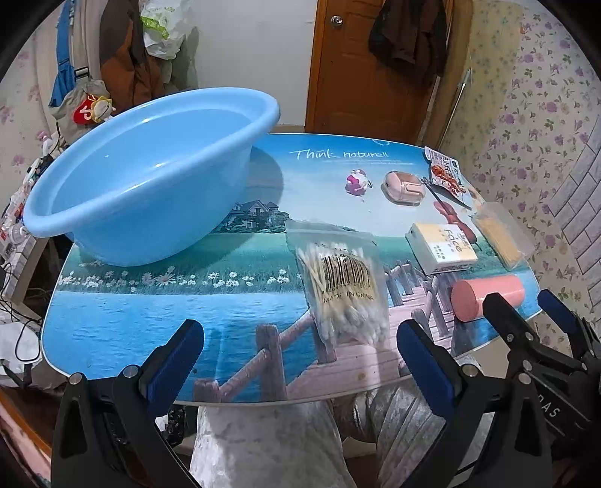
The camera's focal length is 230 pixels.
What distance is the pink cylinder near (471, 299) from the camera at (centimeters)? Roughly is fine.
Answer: 14 cm
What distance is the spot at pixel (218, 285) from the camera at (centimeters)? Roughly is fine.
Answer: 16 cm
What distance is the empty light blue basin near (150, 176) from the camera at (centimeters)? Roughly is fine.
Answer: 8 cm
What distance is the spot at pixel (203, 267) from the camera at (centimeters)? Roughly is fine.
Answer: 17 cm
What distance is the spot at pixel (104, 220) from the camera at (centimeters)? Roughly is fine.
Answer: 8 cm
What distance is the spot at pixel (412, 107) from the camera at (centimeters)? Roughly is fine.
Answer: 127 cm
